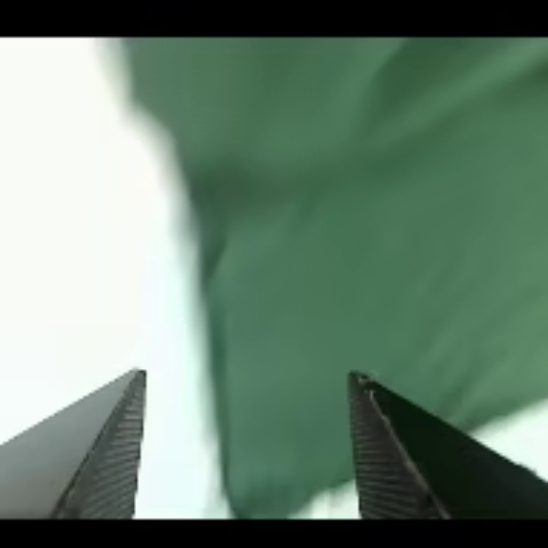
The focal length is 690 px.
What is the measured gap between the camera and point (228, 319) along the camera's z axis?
28.3cm

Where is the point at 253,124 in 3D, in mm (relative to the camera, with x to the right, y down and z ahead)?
(-7, -53, 245)

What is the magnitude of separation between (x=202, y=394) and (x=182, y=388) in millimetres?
11

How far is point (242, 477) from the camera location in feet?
1.087

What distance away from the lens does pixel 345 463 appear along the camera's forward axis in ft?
1.181

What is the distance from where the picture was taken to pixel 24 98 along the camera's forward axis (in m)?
0.210

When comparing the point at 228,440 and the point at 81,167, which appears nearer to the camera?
the point at 81,167

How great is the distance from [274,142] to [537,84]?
0.123 meters

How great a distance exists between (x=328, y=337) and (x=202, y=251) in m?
0.081

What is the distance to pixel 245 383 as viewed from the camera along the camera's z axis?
30.3 centimetres

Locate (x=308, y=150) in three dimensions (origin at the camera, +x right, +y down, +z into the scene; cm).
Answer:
(1.3, -4.6, 26.1)

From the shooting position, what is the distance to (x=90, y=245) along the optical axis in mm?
242

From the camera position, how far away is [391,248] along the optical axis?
30.3 centimetres

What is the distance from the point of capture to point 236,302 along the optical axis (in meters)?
0.281

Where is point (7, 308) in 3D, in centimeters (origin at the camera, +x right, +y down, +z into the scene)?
(-9.3, 1.2, 23.9)

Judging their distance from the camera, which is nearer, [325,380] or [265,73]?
[265,73]

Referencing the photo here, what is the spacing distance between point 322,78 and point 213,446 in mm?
168

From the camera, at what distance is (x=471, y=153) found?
0.975 feet

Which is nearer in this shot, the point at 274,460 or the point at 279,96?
the point at 279,96

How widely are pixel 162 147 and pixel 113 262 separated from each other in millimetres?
46

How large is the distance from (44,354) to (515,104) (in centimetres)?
21.6
